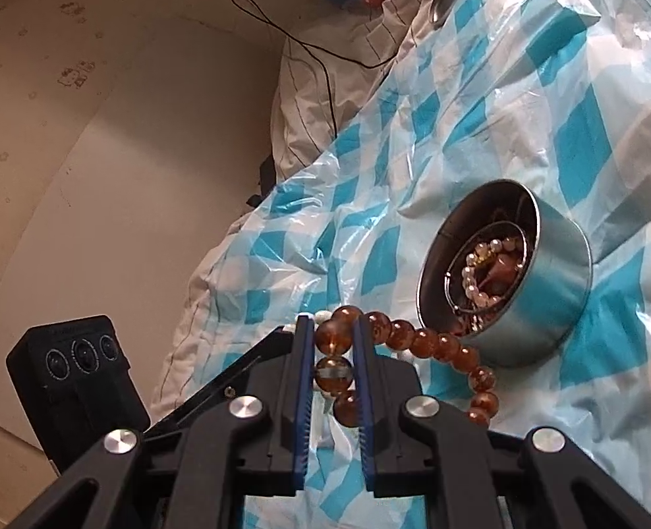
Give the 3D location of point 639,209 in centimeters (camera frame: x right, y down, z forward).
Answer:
(14.1, -2.2, 14.1)

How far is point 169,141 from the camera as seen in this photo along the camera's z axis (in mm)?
1021

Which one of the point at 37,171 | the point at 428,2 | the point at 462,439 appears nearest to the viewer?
the point at 462,439

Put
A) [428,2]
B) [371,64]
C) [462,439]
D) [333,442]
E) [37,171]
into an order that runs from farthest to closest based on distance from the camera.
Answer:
[37,171], [371,64], [428,2], [333,442], [462,439]

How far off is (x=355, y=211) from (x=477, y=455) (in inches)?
19.69

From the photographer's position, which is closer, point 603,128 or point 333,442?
point 603,128

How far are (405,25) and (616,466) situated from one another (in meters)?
0.777

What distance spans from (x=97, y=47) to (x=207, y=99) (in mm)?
447

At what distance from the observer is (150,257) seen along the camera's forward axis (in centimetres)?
92.1

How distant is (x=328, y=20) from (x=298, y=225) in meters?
0.525

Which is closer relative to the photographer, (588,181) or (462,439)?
(462,439)

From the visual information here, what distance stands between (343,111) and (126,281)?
63.2cm

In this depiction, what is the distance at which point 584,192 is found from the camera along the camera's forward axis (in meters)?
0.193

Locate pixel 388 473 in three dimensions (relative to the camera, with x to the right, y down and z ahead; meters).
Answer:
(0.012, 0.040, 0.069)

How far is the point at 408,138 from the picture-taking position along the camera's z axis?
1.670 feet

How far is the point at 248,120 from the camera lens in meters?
1.116

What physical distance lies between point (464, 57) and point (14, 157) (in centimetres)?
111.5

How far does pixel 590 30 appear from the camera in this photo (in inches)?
8.10

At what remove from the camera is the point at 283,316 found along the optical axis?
0.579 m

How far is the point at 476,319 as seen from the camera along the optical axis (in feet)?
0.672

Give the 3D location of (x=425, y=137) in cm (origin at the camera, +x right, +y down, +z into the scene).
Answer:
(12.3, -15.6, 47.4)

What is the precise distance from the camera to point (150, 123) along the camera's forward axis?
1.016 metres
